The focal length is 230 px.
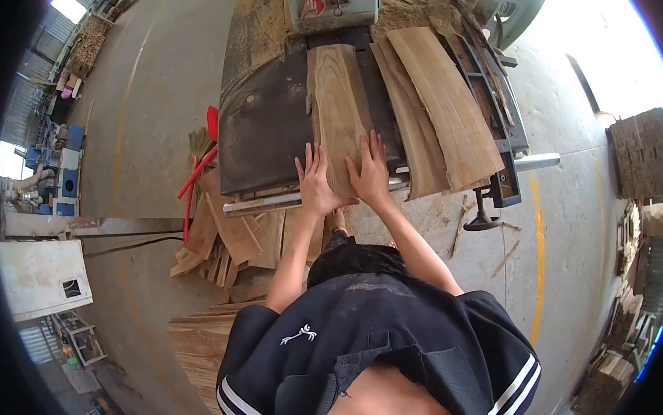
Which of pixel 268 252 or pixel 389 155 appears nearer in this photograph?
pixel 389 155

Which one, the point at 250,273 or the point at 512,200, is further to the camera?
the point at 250,273

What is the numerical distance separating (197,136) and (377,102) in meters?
1.623

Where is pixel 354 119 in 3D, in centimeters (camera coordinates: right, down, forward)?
(5.8, -22.6, 54.7)

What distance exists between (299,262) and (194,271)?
1.522 meters

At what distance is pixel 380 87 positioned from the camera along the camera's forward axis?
0.564 m

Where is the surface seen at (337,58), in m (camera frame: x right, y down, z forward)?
(0.012, -0.431, 0.554)

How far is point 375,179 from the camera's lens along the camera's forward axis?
491 millimetres

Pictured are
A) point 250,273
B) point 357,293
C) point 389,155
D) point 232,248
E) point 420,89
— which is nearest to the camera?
point 357,293

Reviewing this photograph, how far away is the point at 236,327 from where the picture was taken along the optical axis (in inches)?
12.04

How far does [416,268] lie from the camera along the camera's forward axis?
0.427 metres

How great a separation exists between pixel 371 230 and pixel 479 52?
1.158m

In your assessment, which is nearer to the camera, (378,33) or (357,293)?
(357,293)

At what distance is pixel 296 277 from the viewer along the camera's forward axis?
0.462m

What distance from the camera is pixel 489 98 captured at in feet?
1.667

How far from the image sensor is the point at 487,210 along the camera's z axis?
137.6cm

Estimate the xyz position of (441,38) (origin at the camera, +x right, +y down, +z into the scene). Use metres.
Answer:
(0.367, -0.565, 0.533)

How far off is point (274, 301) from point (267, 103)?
1.725 feet

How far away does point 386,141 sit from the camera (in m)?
0.562

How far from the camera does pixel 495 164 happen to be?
44.6 centimetres

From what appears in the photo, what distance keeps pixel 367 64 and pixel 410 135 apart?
0.905 ft

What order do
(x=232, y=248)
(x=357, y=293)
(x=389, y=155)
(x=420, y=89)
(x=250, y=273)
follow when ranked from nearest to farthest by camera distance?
(x=357, y=293) → (x=420, y=89) → (x=389, y=155) → (x=232, y=248) → (x=250, y=273)

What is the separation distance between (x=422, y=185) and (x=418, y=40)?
1.372 feet
